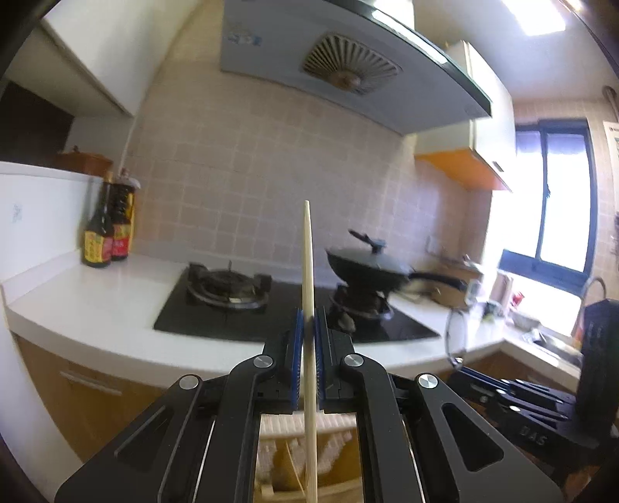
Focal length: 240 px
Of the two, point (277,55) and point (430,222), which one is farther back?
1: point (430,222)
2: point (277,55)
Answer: 1: point (430,222)
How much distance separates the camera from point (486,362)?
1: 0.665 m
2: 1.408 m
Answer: 1: 0.665 m
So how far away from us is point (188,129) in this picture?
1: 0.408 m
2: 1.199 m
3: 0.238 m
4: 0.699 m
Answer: 4: 0.699 m
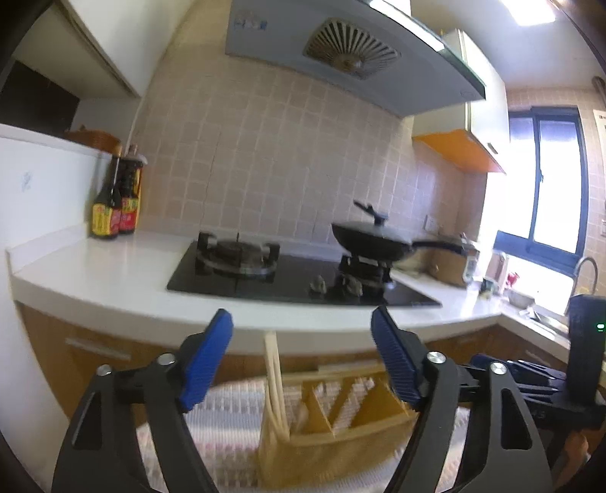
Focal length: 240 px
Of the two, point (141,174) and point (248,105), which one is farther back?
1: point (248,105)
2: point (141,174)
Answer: 1: point (248,105)
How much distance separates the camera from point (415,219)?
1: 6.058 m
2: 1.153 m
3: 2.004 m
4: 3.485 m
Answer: 2: 1.153 m
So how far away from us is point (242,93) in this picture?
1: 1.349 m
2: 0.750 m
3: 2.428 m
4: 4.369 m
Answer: 2: 0.750 m
